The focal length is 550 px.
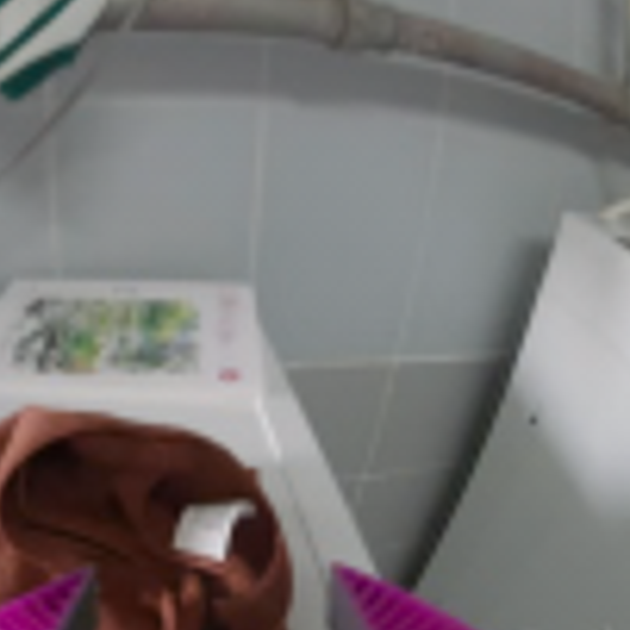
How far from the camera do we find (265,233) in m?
0.558

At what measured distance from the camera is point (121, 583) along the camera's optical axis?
178mm

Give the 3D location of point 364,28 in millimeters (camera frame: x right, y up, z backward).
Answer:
(51, 233, -400)

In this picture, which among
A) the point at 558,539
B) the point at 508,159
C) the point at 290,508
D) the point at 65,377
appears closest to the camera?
the point at 290,508

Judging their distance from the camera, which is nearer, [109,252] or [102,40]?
[102,40]

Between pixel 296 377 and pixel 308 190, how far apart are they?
229 mm

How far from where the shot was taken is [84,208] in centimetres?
48.3

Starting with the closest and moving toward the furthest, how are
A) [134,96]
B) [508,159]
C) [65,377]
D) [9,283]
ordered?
[65,377] < [134,96] < [9,283] < [508,159]

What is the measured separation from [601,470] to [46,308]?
21.93 inches

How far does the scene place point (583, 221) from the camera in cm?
53.4

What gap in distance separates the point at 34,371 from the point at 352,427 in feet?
1.510

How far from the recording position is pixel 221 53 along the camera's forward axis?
459 mm

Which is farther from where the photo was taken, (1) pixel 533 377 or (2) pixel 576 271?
(1) pixel 533 377

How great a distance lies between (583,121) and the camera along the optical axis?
0.618 m

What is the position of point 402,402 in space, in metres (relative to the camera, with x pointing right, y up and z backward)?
(0.122, -0.116, -0.735)

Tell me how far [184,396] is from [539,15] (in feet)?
1.915

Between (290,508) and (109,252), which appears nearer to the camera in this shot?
(290,508)

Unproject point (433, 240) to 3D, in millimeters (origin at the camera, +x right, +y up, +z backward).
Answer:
(141, 88, -628)

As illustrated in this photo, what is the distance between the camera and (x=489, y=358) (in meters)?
0.750

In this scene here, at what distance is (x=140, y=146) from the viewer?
0.475m

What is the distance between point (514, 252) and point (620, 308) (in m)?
0.216

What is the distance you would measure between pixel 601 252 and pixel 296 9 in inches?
14.55

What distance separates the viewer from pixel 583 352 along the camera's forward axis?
531 mm
